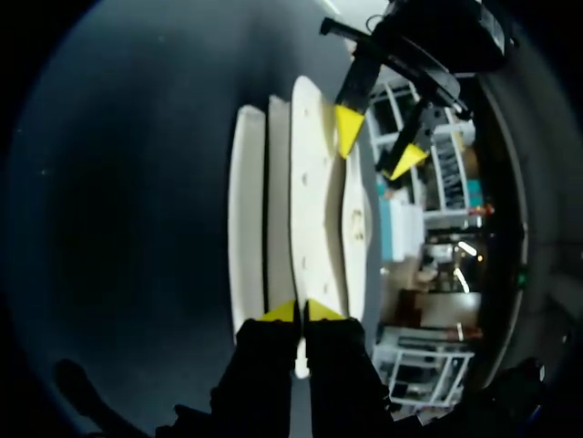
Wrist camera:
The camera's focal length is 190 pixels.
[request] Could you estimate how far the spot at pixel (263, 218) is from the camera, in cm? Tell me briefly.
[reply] Looks like 14.9 cm.
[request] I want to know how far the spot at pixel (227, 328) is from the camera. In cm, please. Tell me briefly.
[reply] Its depth is about 12.0 cm.
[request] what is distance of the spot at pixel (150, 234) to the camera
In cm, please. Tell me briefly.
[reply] 8.6 cm or so.
